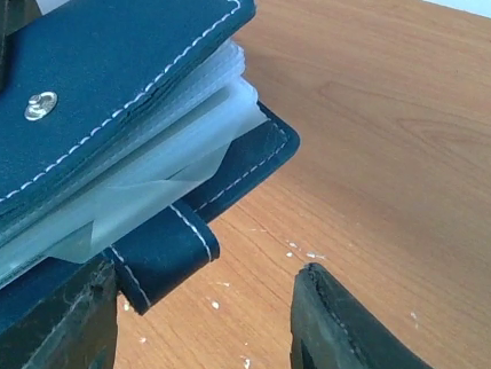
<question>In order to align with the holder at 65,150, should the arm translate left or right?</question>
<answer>left</answer>
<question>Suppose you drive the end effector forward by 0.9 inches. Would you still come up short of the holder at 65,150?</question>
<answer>no</answer>
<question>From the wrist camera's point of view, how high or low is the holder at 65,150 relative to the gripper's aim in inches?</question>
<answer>1.0 inches up</answer>
